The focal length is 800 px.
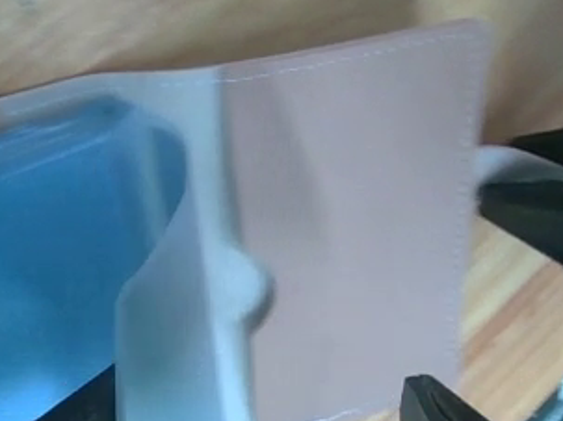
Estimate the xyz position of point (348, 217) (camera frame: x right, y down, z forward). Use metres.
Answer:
(0.015, 0.002, 0.179)

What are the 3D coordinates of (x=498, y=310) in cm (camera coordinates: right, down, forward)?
(7.3, 3.4, 26.8)

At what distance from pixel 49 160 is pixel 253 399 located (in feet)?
0.280

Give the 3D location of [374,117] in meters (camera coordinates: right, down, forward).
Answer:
(0.019, -0.019, 0.170)

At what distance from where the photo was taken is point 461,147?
0.181 meters

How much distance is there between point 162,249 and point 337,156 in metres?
0.044

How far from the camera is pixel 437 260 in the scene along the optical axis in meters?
0.194

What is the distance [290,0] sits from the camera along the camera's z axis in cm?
17.3

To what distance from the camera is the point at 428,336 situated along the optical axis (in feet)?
0.673

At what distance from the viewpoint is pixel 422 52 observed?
167 mm

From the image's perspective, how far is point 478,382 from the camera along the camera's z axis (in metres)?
0.279

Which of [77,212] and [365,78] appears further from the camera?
[365,78]

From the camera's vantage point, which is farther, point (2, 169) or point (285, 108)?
point (285, 108)

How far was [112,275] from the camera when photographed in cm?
15.4

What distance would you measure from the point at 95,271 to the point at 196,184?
27 mm

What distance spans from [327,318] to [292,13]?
6.9cm

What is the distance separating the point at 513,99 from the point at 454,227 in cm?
5.6

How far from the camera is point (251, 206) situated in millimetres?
169

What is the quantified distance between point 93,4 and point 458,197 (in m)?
0.091

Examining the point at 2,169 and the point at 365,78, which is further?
the point at 365,78

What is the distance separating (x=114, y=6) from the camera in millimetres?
151
